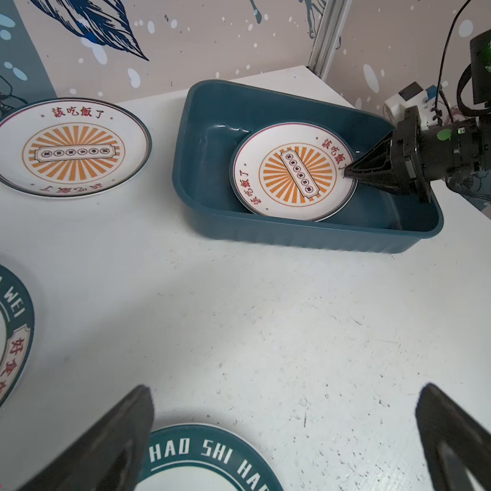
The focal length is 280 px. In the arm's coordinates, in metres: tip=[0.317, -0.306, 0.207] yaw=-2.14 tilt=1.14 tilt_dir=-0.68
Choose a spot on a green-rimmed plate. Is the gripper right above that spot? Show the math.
Green-rimmed plate: at (206, 459)
Going straight down, the gripper lands at: (229, 441)
Offset right in the picture ≈ -0.017 m
Offset up in the picture ≈ -0.011 m
Picture right, in the arm's axes = (cos(yaw), sin(yaw)) = (cos(-2.14), sin(-2.14)) = (-0.539, -0.842)
Picture up, in the arm's axes = (-sin(yaw), cos(yaw)) = (0.842, -0.539)
Move = offset right × picture right + offset up × picture up = -0.017 × (-0.539, -0.842) + (-0.011) × (0.842, -0.539) = (0.000, 0.020) m
Target = tip + move = (0.317, -0.306) + (0.000, 0.020) = (0.317, -0.286) m
Length of the move = √(0.000² + 0.020²) = 0.02000 m
Lined up (within 0.02 m)? 0.02000 ≥ 0.02, so no
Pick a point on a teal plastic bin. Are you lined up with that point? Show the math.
Teal plastic bin: at (216, 127)
Going straight down, the gripper lands at: (229, 441)
Offset right in the picture ≈ -0.065 m
Offset up in the picture ≈ 0.392 m
Picture right, in the arm's axes = (cos(yaw), sin(yaw)) = (cos(-2.14), sin(-2.14)) = (-0.539, -0.842)
Picture up, in the arm's axes = (-sin(yaw), cos(yaw)) = (0.842, -0.539)
Move = offset right × picture right + offset up × picture up = -0.065 × (-0.539, -0.842) + 0.392 × (0.842, -0.539) = (0.365, -0.157) m
Target = tip + move = (0.317, -0.306) + (0.365, -0.157) = (0.682, -0.463) m
Length of the move = √(0.365² + (-0.157)²) = 0.397 m
Lined up (within 0.02 m)? 0.397 ≥ 0.02, so no
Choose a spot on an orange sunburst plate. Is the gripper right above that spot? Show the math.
Orange sunburst plate: at (292, 174)
Going straight down, the gripper lands at: (229, 441)
Offset right in the picture ≈ 0.056 m
Offset up in the picture ≈ 0.302 m
Picture right, in the arm's axes = (cos(yaw), sin(yaw)) = (cos(-2.14), sin(-2.14)) = (-0.539, -0.842)
Picture up, in the arm's axes = (-sin(yaw), cos(yaw)) = (0.842, -0.539)
Move = offset right × picture right + offset up × picture up = 0.056 × (-0.539, -0.842) + 0.302 × (0.842, -0.539) = (0.224, -0.210) m
Target = tip + move = (0.317, -0.306) + (0.224, -0.210) = (0.541, -0.516) m
Length of the move = √(0.224² + (-0.210)²) = 0.307 m
Lined up (within 0.02 m)? 0.307 ≥ 0.02, so no
